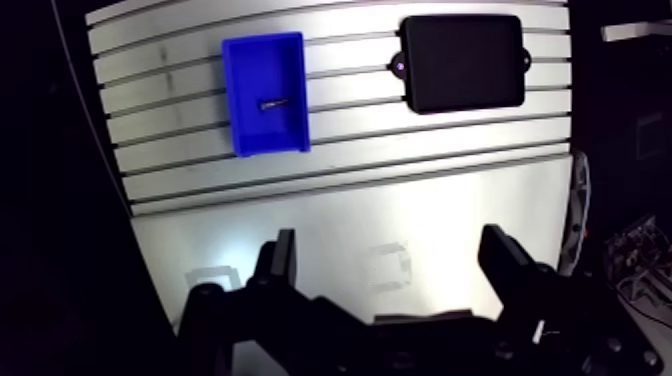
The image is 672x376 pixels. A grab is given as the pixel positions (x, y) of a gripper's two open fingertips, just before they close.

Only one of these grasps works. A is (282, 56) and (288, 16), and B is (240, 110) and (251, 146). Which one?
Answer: A

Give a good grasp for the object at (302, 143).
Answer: [[224, 101], [245, 98]]

